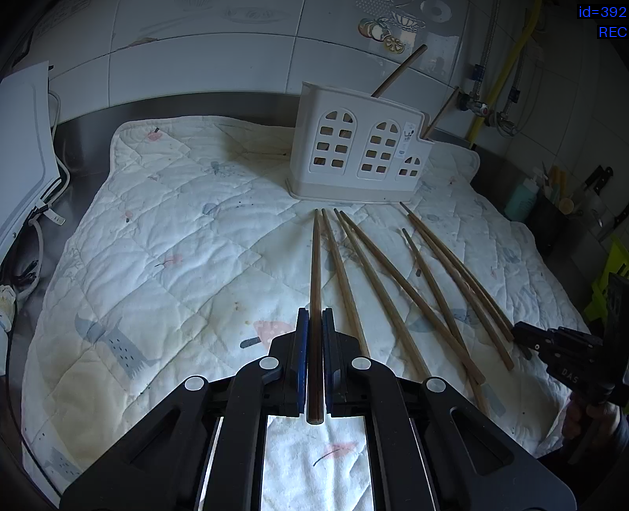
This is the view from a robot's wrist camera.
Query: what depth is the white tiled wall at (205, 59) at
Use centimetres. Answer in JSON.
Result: {"estimate_cm": 26.1}
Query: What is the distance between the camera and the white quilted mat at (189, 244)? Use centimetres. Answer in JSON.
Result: {"estimate_cm": 20.6}
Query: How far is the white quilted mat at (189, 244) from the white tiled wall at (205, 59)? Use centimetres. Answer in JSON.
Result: {"estimate_cm": 31.2}
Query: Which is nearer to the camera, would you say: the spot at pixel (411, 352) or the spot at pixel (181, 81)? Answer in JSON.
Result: {"estimate": "spot at pixel (411, 352)"}
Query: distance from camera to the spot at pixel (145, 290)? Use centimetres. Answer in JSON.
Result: {"estimate_cm": 15.9}
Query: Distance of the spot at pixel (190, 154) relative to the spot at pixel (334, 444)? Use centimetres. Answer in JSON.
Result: {"estimate_cm": 40.9}
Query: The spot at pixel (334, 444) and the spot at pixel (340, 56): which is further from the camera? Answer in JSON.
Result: {"estimate": "spot at pixel (340, 56)"}
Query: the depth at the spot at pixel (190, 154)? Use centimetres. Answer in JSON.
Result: {"estimate_cm": 32.8}
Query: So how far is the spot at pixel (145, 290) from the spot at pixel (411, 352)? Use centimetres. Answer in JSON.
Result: {"estimate_cm": 21.6}
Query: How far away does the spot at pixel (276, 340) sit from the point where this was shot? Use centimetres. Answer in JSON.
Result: {"estimate_cm": 9.6}
